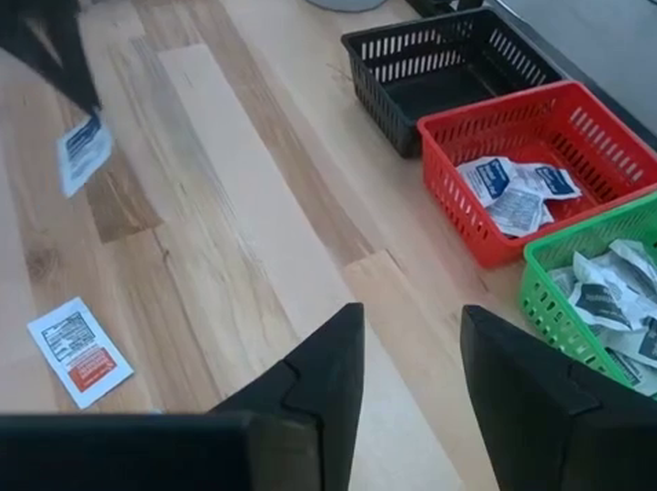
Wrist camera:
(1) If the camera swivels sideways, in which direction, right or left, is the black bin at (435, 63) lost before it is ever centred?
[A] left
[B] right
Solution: A
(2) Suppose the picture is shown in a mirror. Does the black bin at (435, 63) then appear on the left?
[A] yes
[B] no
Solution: A
